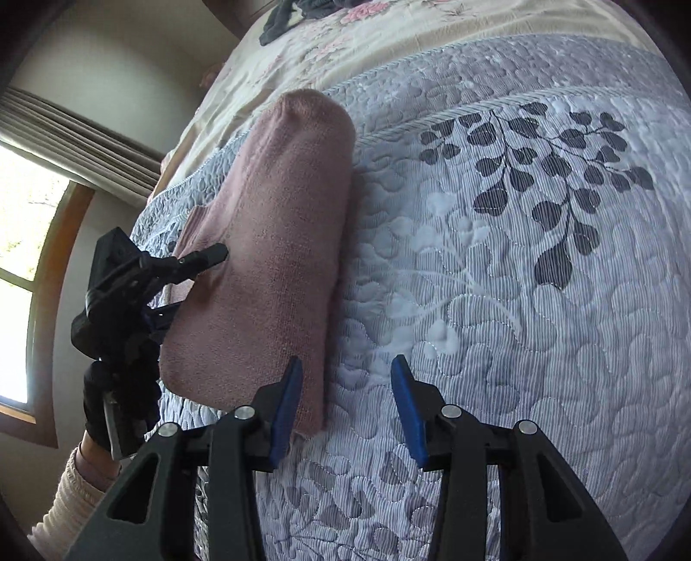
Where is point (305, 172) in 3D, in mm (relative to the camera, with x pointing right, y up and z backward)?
(-32, 96, -193)

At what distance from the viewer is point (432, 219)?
18.2 cm

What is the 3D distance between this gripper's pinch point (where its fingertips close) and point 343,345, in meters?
0.06

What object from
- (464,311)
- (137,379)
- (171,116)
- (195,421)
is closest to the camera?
(464,311)

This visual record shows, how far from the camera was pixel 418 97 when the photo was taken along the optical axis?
222 millimetres

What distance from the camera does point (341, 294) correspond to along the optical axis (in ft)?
0.68

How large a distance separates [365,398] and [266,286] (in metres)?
0.10

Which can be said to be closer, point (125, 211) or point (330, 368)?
point (330, 368)

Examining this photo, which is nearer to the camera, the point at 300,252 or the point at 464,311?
the point at 464,311

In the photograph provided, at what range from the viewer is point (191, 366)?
7.13 inches

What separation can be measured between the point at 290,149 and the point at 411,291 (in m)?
0.15

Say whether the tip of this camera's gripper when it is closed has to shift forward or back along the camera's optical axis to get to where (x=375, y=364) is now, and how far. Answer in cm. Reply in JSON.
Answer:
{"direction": "forward", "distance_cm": 3.9}

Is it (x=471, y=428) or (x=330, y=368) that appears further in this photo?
(x=330, y=368)

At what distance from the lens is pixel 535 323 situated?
116 millimetres

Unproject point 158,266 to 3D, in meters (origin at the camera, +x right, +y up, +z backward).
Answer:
(-0.146, 0.022, -0.169)

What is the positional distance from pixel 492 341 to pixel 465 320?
20 mm

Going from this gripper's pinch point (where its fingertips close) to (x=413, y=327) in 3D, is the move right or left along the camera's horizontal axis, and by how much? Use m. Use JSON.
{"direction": "right", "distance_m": 0.041}

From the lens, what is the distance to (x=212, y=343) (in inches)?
7.24

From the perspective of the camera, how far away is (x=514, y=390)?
0.11 meters

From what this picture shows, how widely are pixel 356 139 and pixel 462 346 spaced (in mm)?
248

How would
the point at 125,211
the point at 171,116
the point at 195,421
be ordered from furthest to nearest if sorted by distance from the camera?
1. the point at 171,116
2. the point at 125,211
3. the point at 195,421

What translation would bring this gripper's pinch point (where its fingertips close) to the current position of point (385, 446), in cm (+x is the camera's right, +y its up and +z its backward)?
(2.3, -5.7, -1.2)

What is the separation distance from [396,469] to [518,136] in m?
0.25

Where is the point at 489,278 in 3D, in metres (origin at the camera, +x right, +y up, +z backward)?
(0.085, 0.009, -0.142)

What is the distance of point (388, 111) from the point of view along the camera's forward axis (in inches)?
9.68

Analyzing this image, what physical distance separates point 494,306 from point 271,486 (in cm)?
22.0

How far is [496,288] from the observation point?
0.450ft
